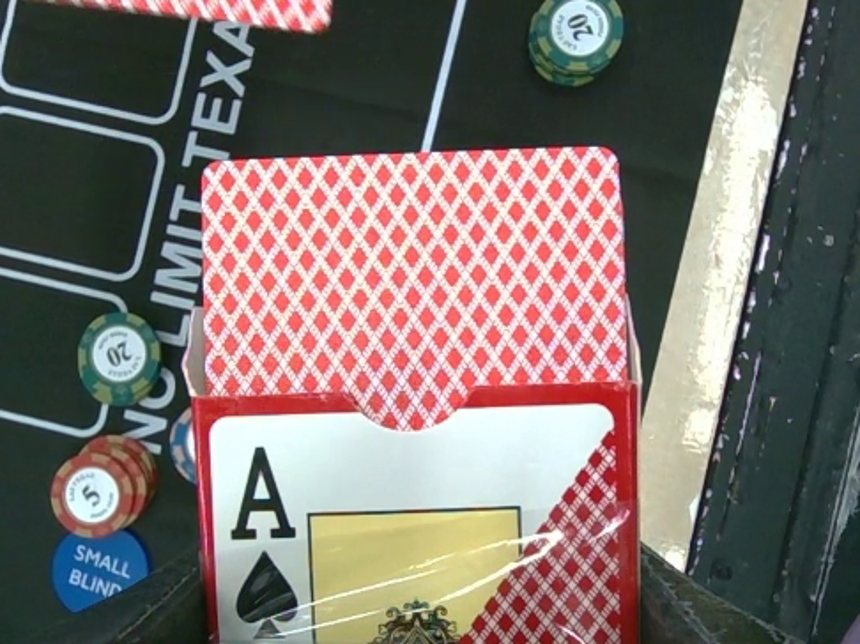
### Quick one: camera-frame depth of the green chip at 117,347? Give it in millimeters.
About 358 millimeters.

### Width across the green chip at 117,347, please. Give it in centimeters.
About 4.0 centimeters.

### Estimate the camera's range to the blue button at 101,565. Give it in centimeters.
About 36.8 centimeters.

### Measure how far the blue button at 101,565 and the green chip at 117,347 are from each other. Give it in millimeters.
About 106 millimeters.

